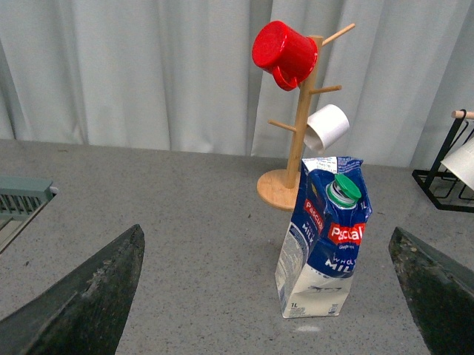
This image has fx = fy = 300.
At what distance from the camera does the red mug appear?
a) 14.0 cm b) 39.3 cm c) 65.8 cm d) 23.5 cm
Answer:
b
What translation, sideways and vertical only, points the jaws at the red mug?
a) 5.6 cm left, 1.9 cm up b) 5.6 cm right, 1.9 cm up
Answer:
b
